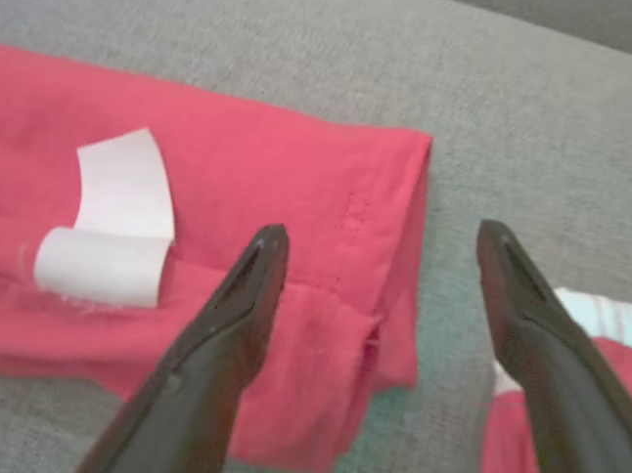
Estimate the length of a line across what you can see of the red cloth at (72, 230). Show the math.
True size ~ 8.9 cm
Edges: (42, 375), (106, 69)
Size in pixels = sqrt((106 - 42)**2 + (375 - 69)**2) = 313 px
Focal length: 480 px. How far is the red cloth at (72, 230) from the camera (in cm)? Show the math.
Depth = focal length * true size / size in pixels = 480 * 8.9 / 313 = 13.6 cm
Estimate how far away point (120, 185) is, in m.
0.13
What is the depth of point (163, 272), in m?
0.11
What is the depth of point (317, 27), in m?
0.20
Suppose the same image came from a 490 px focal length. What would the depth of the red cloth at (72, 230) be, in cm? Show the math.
Depth = focal length * true size / size in pixels = 490 * 8.9 / 313 = 13.9 cm
